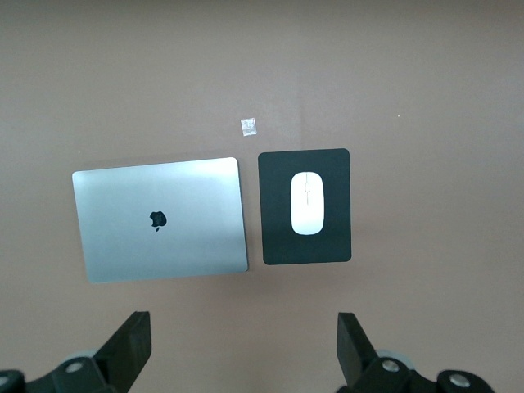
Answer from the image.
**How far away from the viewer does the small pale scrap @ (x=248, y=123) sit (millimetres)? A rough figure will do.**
562 millimetres

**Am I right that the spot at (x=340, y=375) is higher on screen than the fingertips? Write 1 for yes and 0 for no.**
0

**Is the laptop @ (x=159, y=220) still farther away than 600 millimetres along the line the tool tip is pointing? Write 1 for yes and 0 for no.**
0

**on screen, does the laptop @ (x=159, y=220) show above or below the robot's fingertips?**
above

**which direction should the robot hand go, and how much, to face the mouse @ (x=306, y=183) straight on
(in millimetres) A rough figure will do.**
85 millimetres to the right and 55 millimetres up

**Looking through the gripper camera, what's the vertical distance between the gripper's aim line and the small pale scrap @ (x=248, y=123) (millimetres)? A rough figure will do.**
163 millimetres up

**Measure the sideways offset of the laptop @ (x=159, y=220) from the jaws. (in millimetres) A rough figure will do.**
182 millimetres to the left

